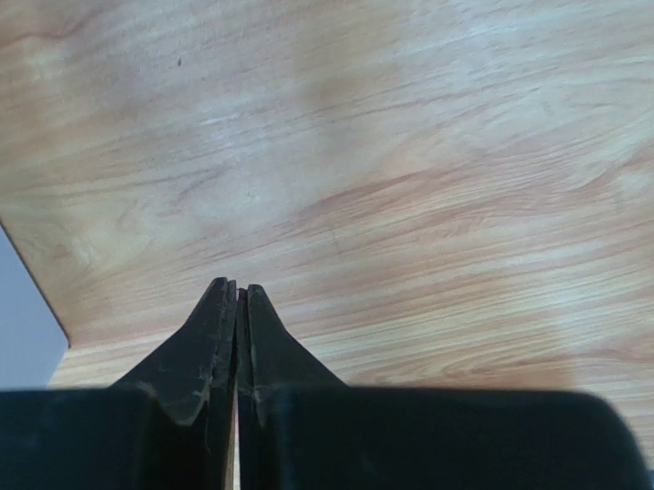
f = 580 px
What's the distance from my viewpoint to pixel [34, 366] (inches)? About 8.8in
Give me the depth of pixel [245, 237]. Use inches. About 8.5in
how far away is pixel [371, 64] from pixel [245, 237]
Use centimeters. About 7.8cm
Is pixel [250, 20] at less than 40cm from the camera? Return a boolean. True
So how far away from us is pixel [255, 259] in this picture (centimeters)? About 22.1cm
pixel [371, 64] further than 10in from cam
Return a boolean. False
